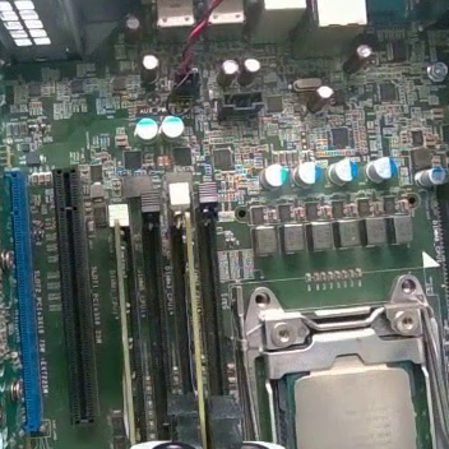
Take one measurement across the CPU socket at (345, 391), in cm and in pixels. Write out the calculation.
Actual span ≈ 7.6 cm
Edge pixels: (245, 400), (446, 382)
Span in pixels = √((446 - 245)² + (400 - 382)²) = 202 px
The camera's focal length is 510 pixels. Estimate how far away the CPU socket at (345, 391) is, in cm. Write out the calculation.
Depth = focal length · actual span / span in pixels = 510 · 7.6 / 202 = 19.2 cm
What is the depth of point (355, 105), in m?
0.19
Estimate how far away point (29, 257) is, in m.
0.18
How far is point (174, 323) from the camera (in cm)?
18.3
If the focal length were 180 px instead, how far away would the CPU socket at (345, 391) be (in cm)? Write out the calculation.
Depth = focal length · actual span / span in pixels = 180 · 7.6 / 202 = 6.8 cm
